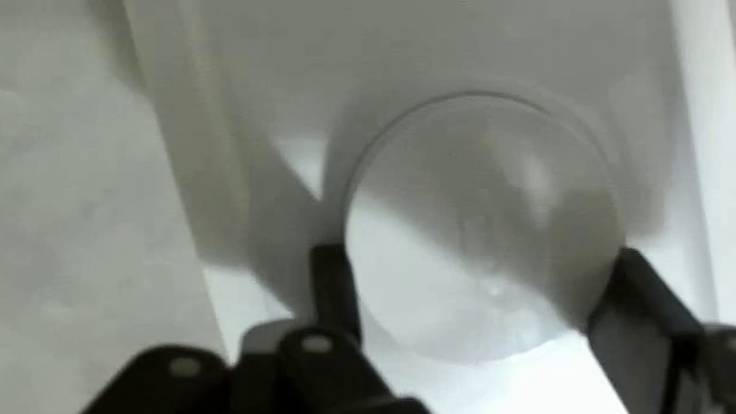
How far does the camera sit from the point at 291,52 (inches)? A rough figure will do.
6
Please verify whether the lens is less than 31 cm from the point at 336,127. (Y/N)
Y
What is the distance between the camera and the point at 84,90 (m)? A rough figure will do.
0.31
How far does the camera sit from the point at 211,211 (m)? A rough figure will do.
0.16
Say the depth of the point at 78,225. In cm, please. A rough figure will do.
33
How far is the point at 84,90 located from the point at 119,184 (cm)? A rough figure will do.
4
